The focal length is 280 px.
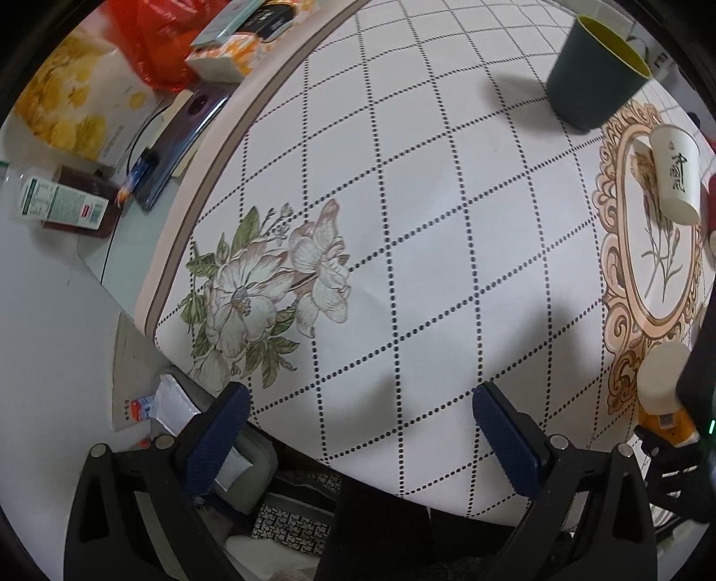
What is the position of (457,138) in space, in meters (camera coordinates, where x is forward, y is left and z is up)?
(0.175, -0.075, 0.129)

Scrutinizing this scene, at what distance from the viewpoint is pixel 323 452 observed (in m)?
0.192

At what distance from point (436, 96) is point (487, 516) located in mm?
368

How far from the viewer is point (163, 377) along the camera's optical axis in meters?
0.543

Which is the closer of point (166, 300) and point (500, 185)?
point (500, 185)

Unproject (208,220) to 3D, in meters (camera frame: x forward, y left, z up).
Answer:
(0.211, 0.135, 0.075)

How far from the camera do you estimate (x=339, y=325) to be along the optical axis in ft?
0.627

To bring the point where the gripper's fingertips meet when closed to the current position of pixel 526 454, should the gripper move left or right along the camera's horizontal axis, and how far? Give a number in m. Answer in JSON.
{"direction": "right", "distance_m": 0.050}

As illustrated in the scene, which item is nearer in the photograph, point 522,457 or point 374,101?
point 522,457

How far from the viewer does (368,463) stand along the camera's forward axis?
18.7 cm

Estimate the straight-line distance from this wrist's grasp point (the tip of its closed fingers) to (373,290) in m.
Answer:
0.072

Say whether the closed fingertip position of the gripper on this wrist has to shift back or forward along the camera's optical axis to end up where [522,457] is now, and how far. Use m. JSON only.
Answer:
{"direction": "back", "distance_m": 0.067}

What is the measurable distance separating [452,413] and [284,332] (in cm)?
13.6

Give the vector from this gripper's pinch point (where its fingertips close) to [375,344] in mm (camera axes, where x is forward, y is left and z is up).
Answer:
(56, -11, 7)

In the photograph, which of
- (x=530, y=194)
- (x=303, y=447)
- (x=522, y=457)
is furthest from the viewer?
(x=303, y=447)

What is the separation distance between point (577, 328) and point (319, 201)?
0.220 m

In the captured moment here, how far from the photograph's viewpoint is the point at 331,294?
7.55 inches

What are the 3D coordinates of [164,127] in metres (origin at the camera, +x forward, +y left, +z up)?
(0.226, 0.247, 0.224)

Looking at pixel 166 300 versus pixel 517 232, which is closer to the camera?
pixel 517 232

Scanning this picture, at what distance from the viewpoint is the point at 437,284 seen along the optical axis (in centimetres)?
18.0

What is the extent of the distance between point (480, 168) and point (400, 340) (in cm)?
14.1

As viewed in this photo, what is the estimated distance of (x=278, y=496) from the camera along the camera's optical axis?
22.52 inches

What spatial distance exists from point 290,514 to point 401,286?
0.680 metres

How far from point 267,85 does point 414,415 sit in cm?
33.0

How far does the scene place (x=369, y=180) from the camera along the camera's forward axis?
18.7 cm

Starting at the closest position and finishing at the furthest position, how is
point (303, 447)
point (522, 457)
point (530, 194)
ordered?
point (522, 457)
point (530, 194)
point (303, 447)

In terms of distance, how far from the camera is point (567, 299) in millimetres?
163
